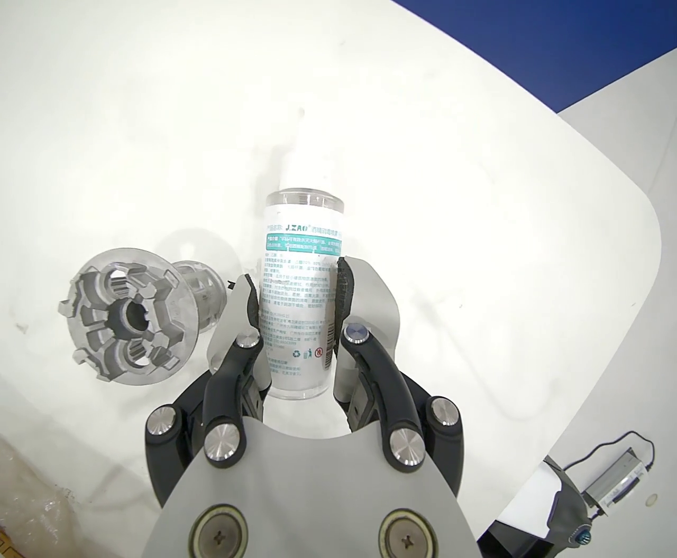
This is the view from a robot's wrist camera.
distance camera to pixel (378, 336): 9.2 centimetres.
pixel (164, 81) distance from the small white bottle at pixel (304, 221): 13.1 centimetres.
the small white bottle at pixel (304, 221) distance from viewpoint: 11.4 centimetres.
